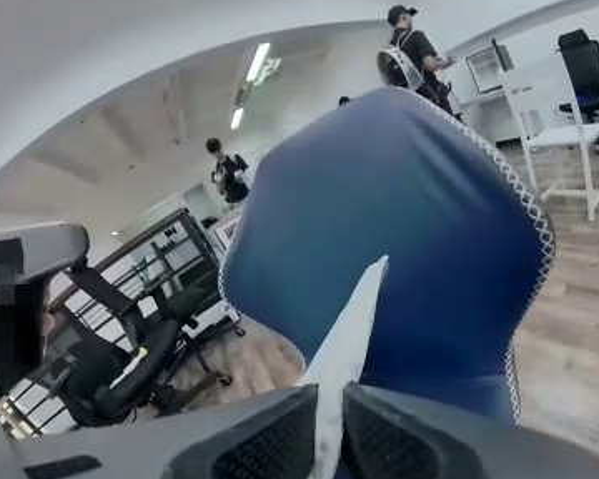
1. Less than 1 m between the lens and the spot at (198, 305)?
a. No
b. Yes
a
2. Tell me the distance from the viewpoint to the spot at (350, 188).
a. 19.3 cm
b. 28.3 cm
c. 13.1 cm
b
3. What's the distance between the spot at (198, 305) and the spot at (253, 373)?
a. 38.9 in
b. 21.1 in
b
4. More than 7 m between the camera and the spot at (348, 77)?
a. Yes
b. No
b
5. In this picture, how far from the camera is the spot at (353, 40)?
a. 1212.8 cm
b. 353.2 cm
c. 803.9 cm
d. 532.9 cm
b
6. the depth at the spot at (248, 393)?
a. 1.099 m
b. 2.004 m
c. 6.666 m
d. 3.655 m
a
